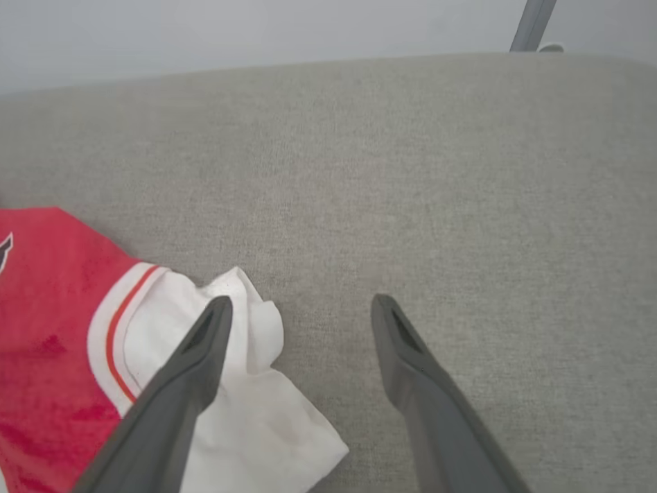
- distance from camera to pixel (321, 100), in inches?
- 11.8 in
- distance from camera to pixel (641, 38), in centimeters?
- 57.4 cm
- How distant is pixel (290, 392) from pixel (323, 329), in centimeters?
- 4.1 cm
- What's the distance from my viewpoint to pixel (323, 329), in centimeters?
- 19.0 cm
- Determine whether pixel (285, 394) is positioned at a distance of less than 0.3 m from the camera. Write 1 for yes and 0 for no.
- 1
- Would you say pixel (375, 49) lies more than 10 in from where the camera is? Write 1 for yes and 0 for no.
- 1
